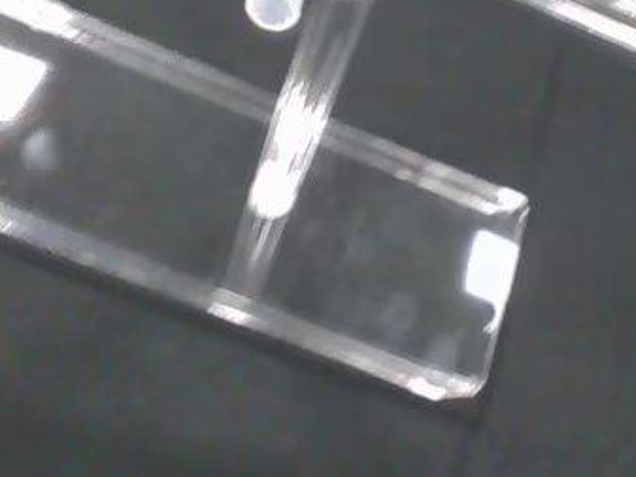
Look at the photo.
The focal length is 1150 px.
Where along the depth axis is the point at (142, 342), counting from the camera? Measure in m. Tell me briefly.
That's 0.411 metres.

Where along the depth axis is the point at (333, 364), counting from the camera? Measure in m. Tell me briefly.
That's 0.424 metres.

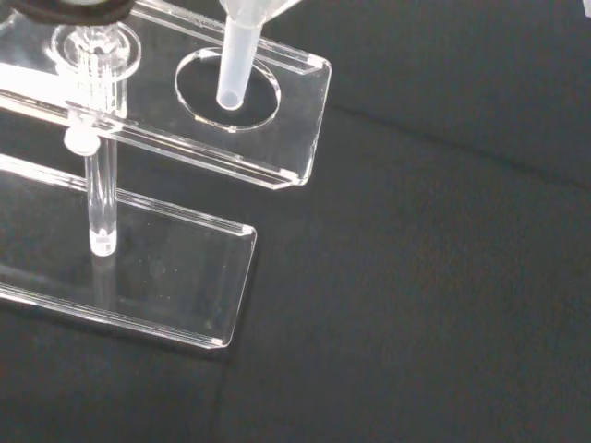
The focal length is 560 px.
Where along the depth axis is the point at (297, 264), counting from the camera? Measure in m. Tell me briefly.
That's 0.432 metres.

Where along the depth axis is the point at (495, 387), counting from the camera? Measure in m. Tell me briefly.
That's 0.428 metres.

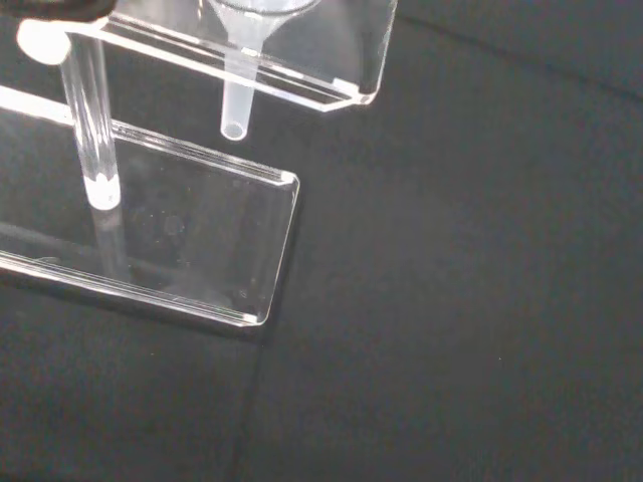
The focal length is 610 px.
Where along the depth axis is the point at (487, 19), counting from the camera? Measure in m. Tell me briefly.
That's 0.475 metres.

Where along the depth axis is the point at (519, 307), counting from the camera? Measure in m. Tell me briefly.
That's 0.380 metres.

